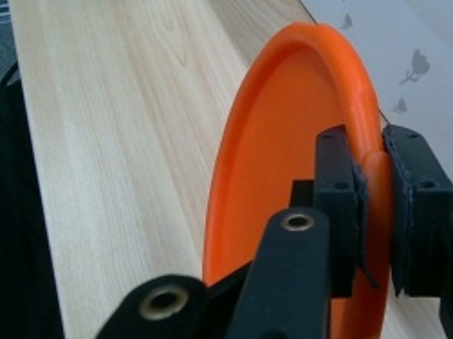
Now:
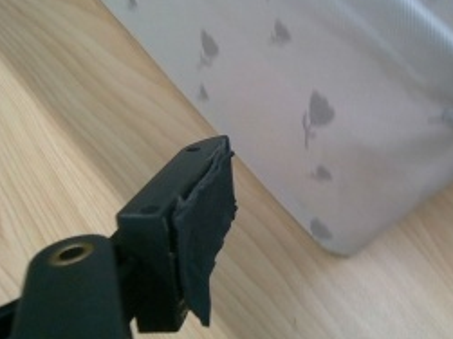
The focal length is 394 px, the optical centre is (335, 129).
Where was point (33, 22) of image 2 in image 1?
[266, 36]
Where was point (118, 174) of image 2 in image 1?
hidden
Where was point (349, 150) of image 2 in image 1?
out of view
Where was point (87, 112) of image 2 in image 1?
hidden
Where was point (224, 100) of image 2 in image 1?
[424, 114]
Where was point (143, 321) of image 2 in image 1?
on the gripper
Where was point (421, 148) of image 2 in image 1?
out of view
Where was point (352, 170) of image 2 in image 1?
out of view
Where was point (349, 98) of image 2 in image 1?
out of view
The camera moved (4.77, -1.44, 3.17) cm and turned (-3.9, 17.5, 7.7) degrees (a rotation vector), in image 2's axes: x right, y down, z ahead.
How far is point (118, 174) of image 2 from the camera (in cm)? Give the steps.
Same point in image 1: hidden, so can't triangulate
Depth ≈ 27.0 cm
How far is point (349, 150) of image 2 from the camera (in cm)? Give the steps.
Same point in image 1: out of view, so can't triangulate
Depth ≈ 20.6 cm
